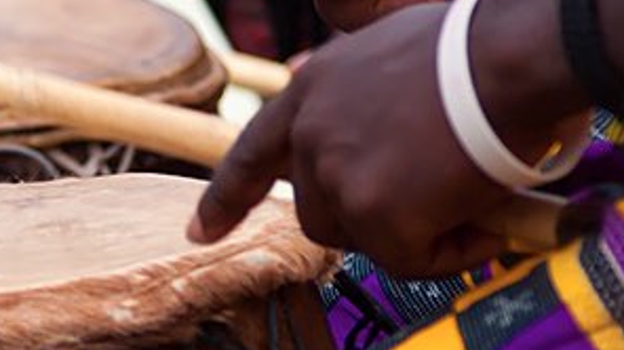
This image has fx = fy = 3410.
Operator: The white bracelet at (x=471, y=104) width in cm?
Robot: 6.7
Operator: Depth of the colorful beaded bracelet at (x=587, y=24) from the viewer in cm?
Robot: 117.1
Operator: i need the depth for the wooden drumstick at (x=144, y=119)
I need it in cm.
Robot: 133.8
